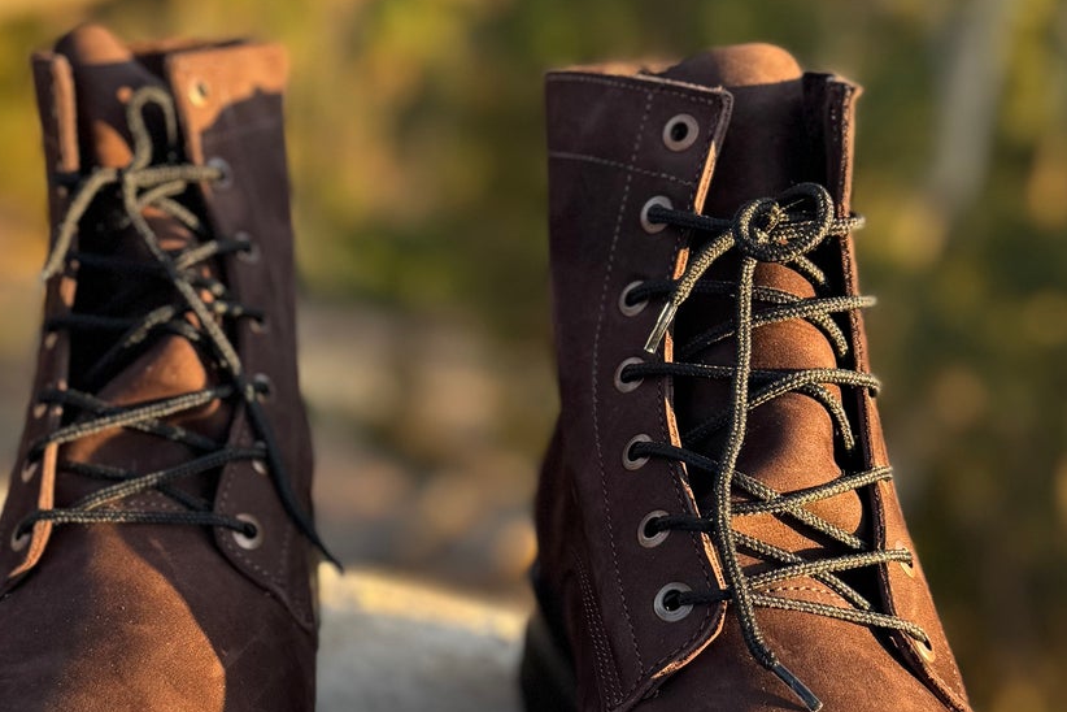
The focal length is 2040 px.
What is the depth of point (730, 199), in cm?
49.9
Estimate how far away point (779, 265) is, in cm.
49.4
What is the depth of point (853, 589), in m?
0.472
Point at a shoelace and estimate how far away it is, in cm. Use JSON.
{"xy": [744, 398], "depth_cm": 47.5}
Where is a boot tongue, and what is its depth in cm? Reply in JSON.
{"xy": [779, 343], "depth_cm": 49.1}
